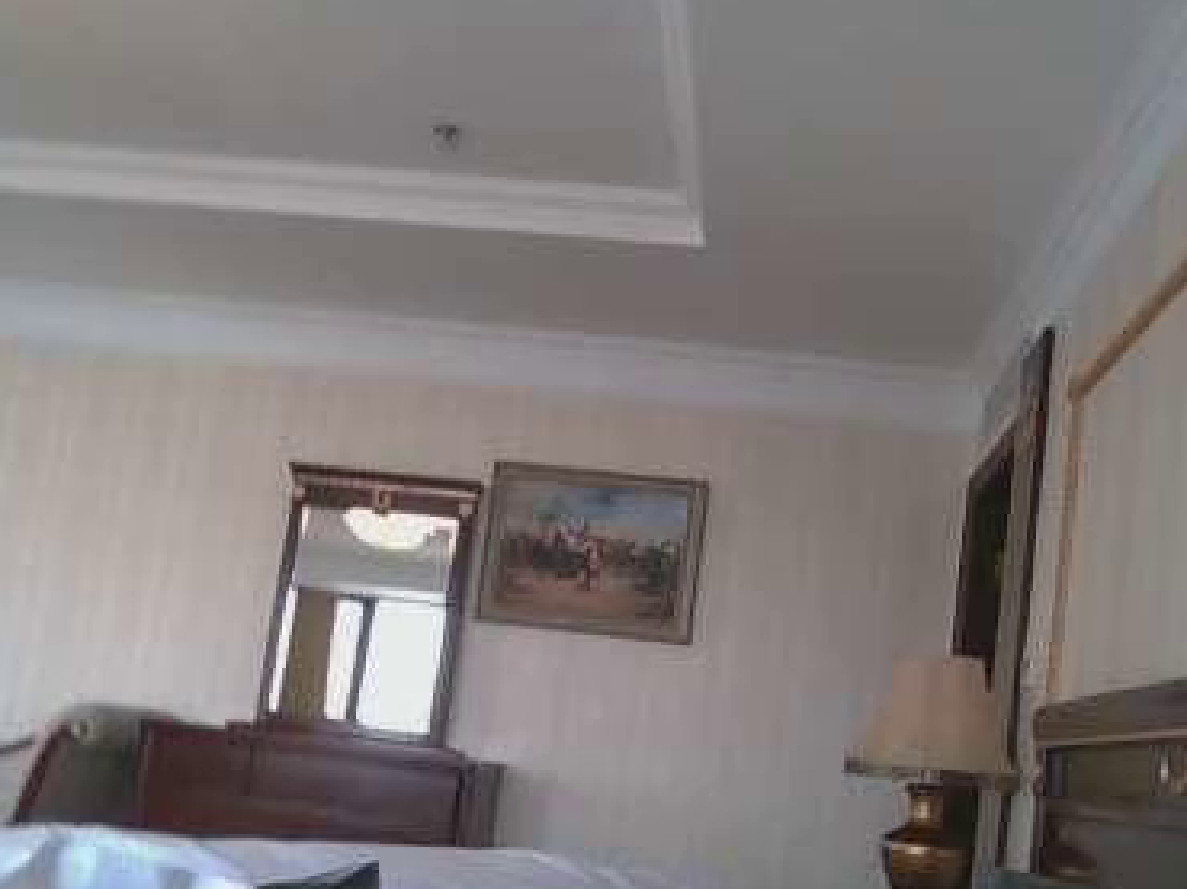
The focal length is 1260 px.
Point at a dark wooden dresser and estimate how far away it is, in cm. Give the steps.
Position in the image: (239, 781)
Edge pixels: (139, 776), (495, 790)
Size in pixels = sqrt((495 - 139)**2 + (790 - 776)**2) = 356 px
Actual size ~ 114.7 cm
Distance = focal length * actual size / size in pixels = 1260 * 114.7 / 356 = 406.0 cm
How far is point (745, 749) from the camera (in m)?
4.330
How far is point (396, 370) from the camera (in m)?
4.614
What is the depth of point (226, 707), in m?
4.499
